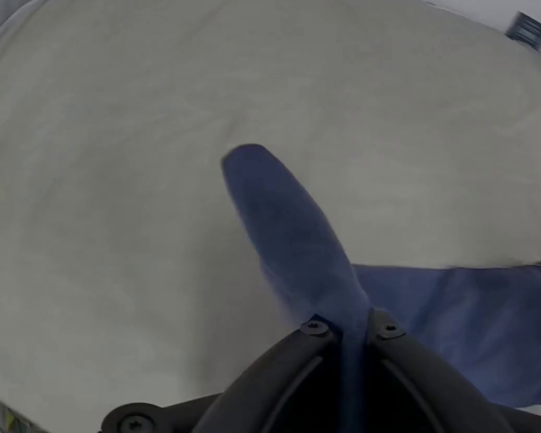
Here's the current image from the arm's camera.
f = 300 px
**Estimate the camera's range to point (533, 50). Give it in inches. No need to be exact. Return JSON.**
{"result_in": 21}

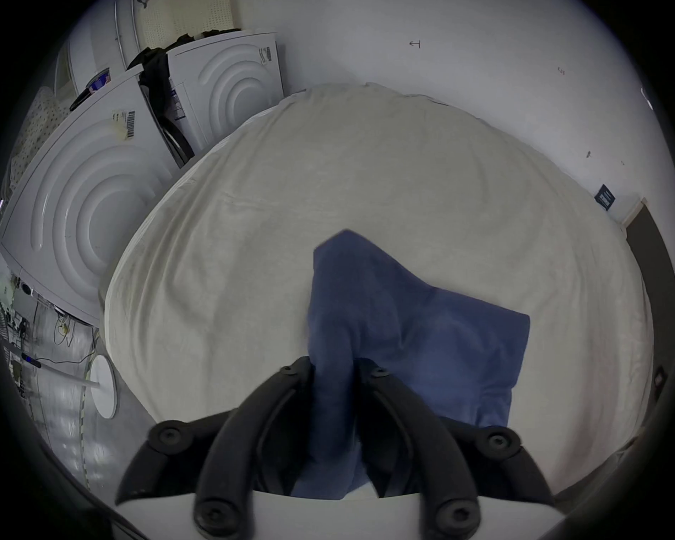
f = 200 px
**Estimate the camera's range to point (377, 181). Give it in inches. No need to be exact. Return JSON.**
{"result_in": 13}

